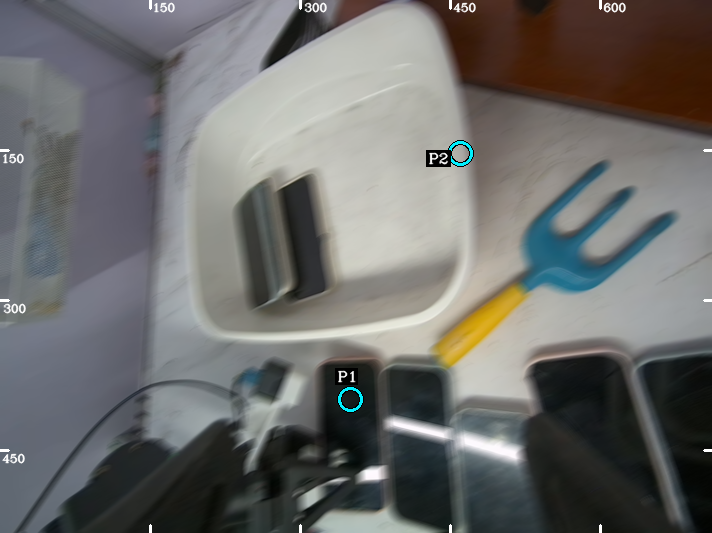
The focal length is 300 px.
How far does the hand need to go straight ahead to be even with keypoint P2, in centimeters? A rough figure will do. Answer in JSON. {"result_cm": 19}
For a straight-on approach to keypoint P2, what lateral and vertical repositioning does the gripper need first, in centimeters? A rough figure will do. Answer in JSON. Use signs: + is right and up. {"right_cm": 6, "up_cm": 5}
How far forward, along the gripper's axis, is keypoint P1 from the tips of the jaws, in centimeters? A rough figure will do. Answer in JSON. {"result_cm": 19}
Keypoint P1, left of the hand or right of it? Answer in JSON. {"result": "left"}
